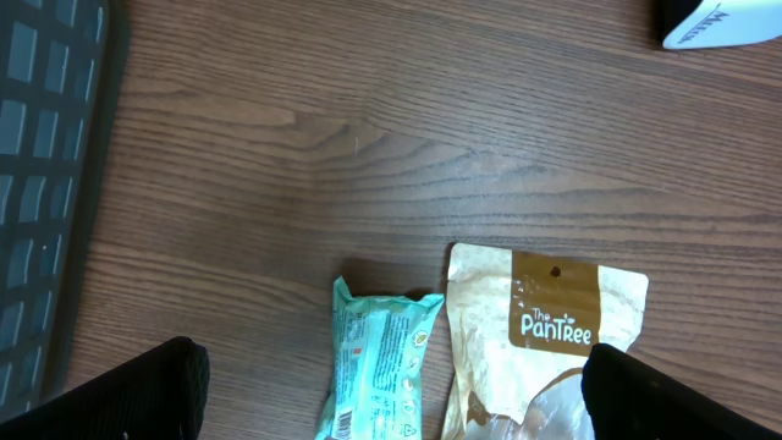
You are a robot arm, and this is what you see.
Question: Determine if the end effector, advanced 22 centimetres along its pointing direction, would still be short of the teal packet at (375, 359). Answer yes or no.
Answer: No.

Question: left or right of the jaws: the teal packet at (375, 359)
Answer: Left.

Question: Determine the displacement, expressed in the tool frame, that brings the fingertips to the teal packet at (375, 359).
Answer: 1.1 centimetres left; 13.4 centimetres down; 13.2 centimetres forward.

